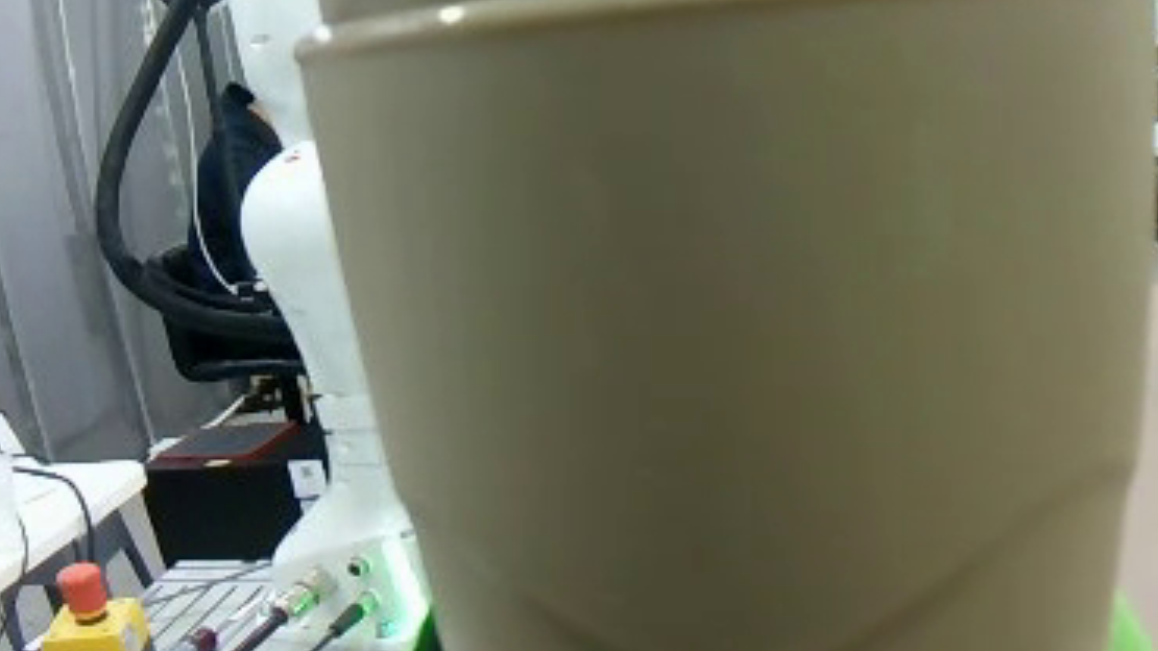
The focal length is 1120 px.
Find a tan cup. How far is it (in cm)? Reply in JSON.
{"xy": [746, 270], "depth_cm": 6.8}
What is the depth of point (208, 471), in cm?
227.9
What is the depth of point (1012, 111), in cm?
6.9
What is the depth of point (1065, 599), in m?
0.08
